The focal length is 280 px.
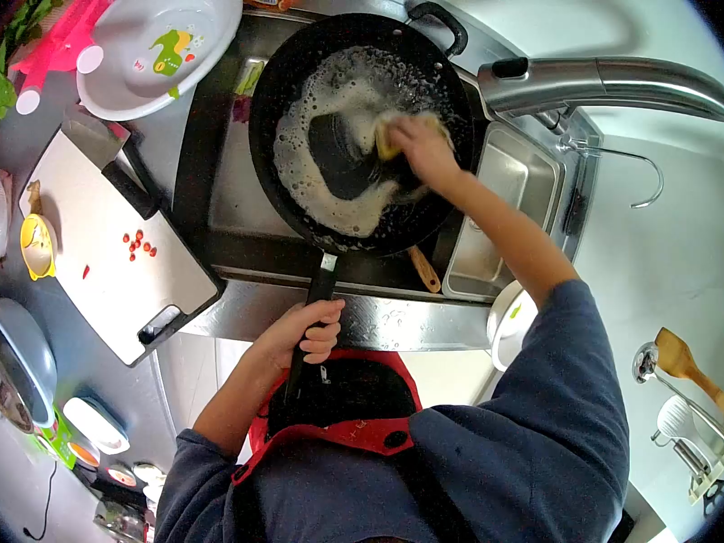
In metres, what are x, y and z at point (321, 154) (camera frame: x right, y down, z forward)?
(-0.061, -0.179, 0.396)

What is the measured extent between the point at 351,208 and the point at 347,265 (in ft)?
0.337

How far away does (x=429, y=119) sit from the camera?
418 mm

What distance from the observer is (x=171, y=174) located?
0.965 feet

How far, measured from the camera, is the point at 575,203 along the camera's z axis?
20.20 inches

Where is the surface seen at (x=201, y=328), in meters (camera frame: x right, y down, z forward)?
(-0.303, 0.108, 0.459)

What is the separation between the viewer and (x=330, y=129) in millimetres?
388

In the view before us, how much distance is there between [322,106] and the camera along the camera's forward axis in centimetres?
36.4

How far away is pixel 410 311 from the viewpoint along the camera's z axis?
49.2cm

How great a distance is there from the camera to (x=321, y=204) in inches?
16.01

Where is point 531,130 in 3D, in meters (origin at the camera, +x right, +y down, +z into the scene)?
(0.359, -0.297, 0.453)

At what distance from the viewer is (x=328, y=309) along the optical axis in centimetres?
33.1

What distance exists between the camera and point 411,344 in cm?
51.6

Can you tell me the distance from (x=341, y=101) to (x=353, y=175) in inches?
4.89

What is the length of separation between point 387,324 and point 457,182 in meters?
0.265

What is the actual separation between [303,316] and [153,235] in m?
0.236
